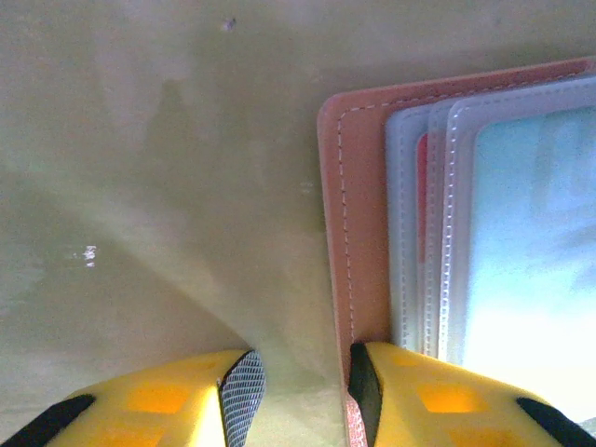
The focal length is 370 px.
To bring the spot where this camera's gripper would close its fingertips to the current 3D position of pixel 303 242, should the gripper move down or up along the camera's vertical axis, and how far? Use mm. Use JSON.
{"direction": "up", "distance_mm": 26}

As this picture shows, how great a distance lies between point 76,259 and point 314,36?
5.8 cm

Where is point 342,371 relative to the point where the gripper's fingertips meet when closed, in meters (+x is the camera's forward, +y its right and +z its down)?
(-0.010, 0.009, 0.005)

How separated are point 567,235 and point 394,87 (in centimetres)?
5.5

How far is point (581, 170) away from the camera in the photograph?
76mm

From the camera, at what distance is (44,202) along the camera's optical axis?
0.062 m

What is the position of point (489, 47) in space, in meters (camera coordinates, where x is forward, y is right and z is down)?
(0.067, 0.035, -0.032)

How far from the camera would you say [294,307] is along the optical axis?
0.258ft

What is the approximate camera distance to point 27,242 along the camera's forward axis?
0.064 metres

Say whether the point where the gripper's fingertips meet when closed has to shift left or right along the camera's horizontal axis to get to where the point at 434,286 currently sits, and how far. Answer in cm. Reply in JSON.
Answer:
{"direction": "right", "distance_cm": 2.9}

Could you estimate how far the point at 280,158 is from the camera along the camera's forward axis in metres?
0.067

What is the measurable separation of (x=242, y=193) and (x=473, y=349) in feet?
0.225

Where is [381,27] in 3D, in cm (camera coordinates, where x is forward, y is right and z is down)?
(6.3, 1.4, -3.4)

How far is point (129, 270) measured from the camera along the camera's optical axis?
0.069 m

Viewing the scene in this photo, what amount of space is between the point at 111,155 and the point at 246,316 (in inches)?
1.60

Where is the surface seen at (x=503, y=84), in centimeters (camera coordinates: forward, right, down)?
(6.7, 3.8, -2.6)

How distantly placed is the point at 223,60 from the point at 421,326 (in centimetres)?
6.8

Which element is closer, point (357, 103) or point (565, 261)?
point (357, 103)

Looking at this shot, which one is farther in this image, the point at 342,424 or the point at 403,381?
the point at 342,424

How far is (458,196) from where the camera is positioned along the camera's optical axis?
0.235 feet

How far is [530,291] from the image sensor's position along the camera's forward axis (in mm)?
87

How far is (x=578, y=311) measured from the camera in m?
0.092

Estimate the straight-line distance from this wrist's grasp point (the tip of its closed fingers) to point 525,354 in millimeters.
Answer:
59

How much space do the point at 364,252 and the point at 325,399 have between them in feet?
0.133
